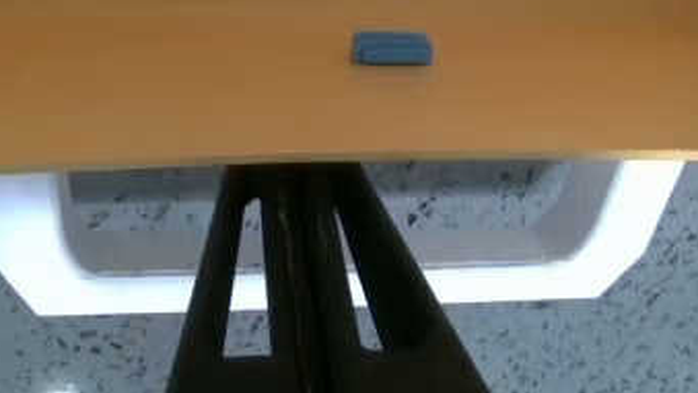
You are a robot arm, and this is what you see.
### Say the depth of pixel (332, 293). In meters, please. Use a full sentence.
In this image, the depth of pixel (332, 293) is roughly 0.087 m.

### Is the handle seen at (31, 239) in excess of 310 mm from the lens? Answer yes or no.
no

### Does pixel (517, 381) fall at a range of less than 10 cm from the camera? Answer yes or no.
no

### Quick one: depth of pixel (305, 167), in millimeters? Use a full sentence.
The distance from the camera to pixel (305, 167) is 108 mm.

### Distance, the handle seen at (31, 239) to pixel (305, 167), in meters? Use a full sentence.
From the handle seen at (31, 239) to pixel (305, 167) it is 0.068 m.

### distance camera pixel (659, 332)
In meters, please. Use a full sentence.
Pixel (659, 332) has a depth from the camera of 0.244 m.

